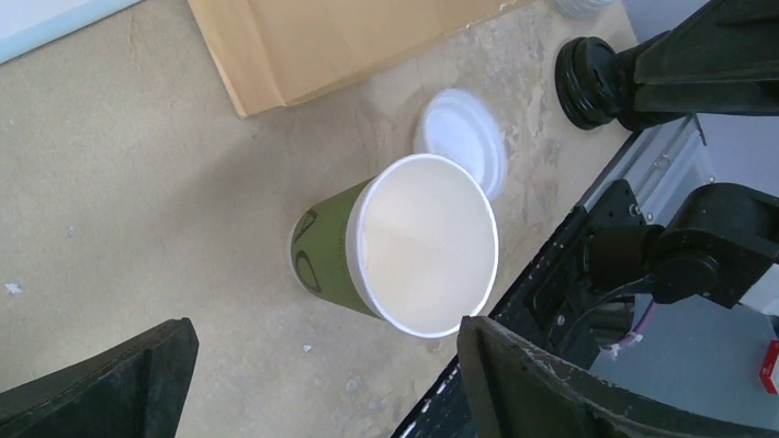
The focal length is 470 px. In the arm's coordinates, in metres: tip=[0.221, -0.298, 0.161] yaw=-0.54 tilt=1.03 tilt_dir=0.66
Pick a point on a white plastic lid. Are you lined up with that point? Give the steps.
White plastic lid: pixel (460, 136)
Spot straight below the gripper: (205, 310)
Error right in the picture ≈ 0.199 m
Error up in the picture ≈ 0.138 m
Picture right, in the arm's axes = (cos(yaw), sin(yaw)) = (cos(-0.54), sin(-0.54)) = (0.858, -0.514)
Picture up, in the arm's axes = (-sin(yaw), cos(yaw)) = (0.514, 0.858)
Move = error right × picture right + error up × picture up = 0.199 × (0.858, -0.514) + 0.138 × (0.514, 0.858) = (0.242, 0.016) m
Goal = tip + move = (0.221, -0.298) + (0.242, 0.016) = (0.463, -0.282) m
Distance to move = √(0.242² + 0.016²) = 0.243 m
Lined up (within 0.02 m)? 0.243 ≥ 0.02, so no
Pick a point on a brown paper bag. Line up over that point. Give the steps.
Brown paper bag: pixel (302, 35)
Spot straight below the gripper: (205, 310)
Error right in the picture ≈ 0.013 m
Error up in the picture ≈ 0.124 m
Picture right, in the arm's axes = (cos(yaw), sin(yaw)) = (cos(-0.54), sin(-0.54)) = (0.858, -0.514)
Picture up, in the arm's axes = (-sin(yaw), cos(yaw)) = (0.514, 0.858)
Move = error right × picture right + error up × picture up = 0.013 × (0.858, -0.514) + 0.124 × (0.514, 0.858) = (0.075, 0.100) m
Goal = tip + move = (0.221, -0.298) + (0.075, 0.100) = (0.296, -0.198) m
Distance to move = √(0.075² + 0.100²) = 0.125 m
Lined up already (within 0.02 m)? 0.125 ≥ 0.02, so no
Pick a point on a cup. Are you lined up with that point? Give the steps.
Cup: pixel (395, 240)
Spot straight below the gripper: (205, 310)
Error right in the picture ≈ 0.114 m
Error up in the picture ≈ 0.045 m
Picture right, in the arm's axes = (cos(yaw), sin(yaw)) = (cos(-0.54), sin(-0.54)) = (0.858, -0.514)
Picture up, in the arm's axes = (-sin(yaw), cos(yaw)) = (0.514, 0.858)
Move = error right × picture right + error up × picture up = 0.114 × (0.858, -0.514) + 0.045 × (0.514, 0.858) = (0.121, -0.020) m
Goal = tip + move = (0.221, -0.298) + (0.121, -0.020) = (0.342, -0.318) m
Distance to move = √(0.121² + (-0.020)²) = 0.123 m
Lined up (within 0.02 m)? 0.123 ≥ 0.02, so no
